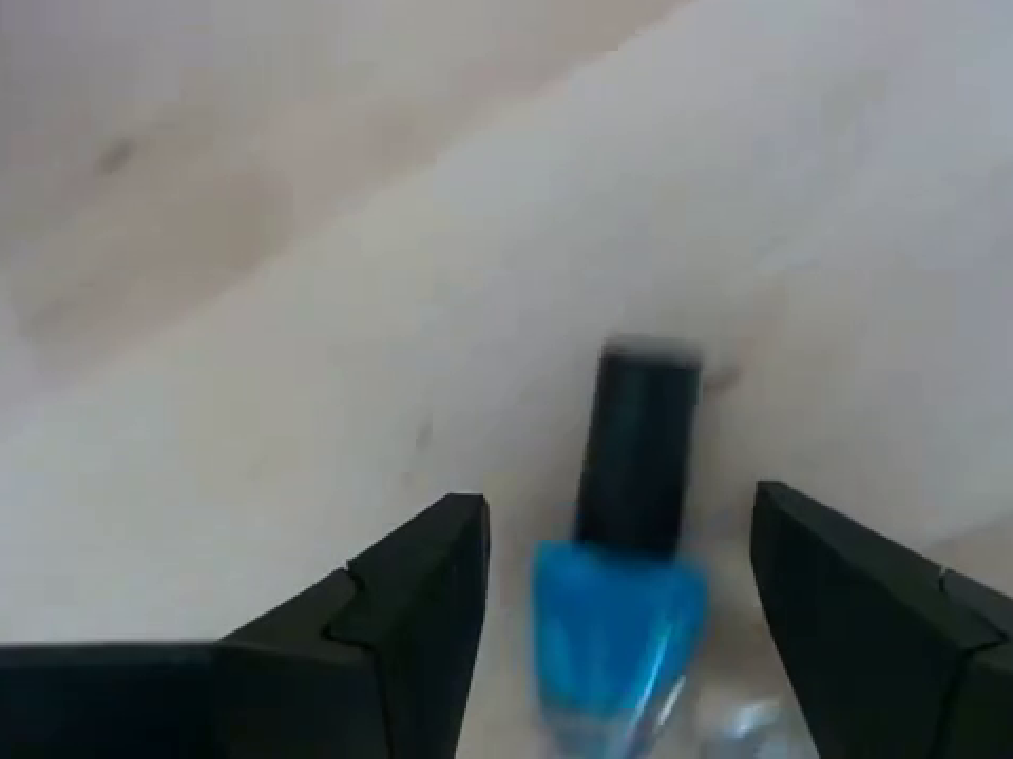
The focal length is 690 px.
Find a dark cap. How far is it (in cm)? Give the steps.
Position in the image: (640, 441)
Edge pixels: (587, 440), (688, 455)
Size in pixels = √((688 − 587)² + (455 − 440)²) = 102 px
Physical size ≈ 1.6 cm
Distance from the camera = focal length × physical size ÷ size in pixels = 690 × 1.6 ÷ 102 = 10.8 cm
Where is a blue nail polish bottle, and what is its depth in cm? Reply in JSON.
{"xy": [613, 612], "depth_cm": 9.8}
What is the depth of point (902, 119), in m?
0.103
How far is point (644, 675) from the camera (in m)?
0.097
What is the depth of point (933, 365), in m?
0.104
